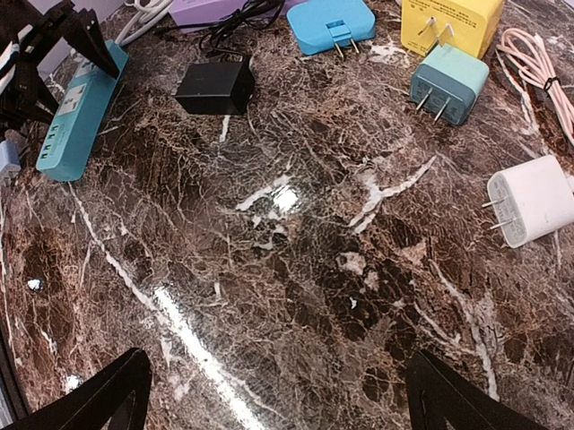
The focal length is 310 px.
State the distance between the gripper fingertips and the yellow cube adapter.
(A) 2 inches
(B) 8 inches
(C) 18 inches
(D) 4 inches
B
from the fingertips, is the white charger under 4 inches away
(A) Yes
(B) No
B
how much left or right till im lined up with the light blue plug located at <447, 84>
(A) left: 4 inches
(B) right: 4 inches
B
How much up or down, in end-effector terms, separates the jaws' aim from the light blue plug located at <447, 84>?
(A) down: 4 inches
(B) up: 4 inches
B
